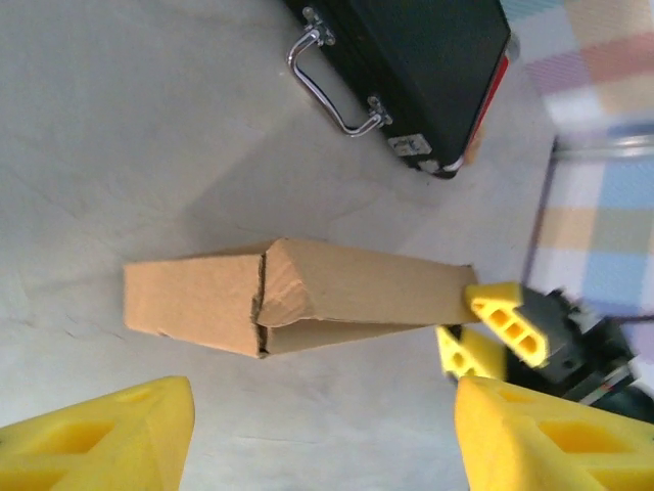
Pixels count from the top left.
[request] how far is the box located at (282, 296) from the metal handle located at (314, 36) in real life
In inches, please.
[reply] 9.7
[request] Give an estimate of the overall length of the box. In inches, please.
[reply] 9.2
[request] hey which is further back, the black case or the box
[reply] black case
